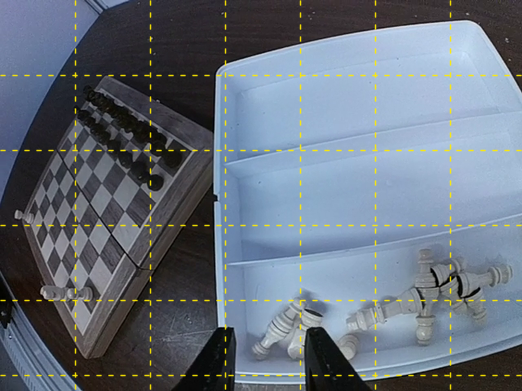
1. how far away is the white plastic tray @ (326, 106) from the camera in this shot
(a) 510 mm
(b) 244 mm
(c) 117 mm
b
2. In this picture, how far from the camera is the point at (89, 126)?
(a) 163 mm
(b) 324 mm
b
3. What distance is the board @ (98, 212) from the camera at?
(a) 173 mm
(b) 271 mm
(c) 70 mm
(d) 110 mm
b
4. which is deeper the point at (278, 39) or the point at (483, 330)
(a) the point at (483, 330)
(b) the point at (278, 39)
b
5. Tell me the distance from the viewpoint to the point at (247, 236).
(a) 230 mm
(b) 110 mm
a
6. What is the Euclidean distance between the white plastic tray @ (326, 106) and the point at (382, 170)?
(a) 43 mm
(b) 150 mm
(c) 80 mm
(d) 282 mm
c
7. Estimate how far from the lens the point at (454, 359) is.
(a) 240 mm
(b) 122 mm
b
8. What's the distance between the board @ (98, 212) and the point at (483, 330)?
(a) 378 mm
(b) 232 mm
a
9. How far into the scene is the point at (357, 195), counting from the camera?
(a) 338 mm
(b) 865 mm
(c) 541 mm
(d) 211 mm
d
